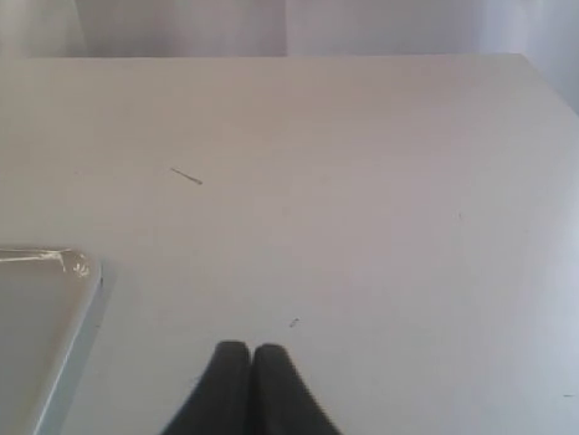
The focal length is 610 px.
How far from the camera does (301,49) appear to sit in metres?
0.73

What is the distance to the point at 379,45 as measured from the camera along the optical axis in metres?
0.74

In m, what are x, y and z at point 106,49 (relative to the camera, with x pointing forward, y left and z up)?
(0.730, 0.221, 0.203)

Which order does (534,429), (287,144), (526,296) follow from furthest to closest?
(287,144), (526,296), (534,429)

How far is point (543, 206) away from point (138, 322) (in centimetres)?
29.9

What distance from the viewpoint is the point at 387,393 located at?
317 millimetres

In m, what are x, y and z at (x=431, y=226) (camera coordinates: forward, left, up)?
(0.438, -0.099, -0.007)

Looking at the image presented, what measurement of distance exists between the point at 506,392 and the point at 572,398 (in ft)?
0.10

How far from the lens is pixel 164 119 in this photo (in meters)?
0.58

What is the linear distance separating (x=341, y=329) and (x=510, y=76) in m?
0.42

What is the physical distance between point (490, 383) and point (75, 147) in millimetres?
394

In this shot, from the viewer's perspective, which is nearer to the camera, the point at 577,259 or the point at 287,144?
the point at 577,259

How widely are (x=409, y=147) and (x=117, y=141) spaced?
0.26 m

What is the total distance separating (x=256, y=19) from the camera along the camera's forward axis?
71.4 cm

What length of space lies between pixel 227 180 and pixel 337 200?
91 millimetres

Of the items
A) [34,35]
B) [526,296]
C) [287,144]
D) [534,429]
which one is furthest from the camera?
[34,35]

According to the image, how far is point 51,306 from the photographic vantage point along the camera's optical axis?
0.37 m

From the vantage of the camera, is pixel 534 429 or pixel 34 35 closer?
pixel 534 429

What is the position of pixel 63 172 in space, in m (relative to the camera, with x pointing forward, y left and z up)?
(0.503, 0.188, 0.038)

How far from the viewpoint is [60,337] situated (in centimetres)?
34.7

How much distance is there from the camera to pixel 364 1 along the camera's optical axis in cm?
70.8

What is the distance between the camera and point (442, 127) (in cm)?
56.7

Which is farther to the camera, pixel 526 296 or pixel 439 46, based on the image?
pixel 439 46
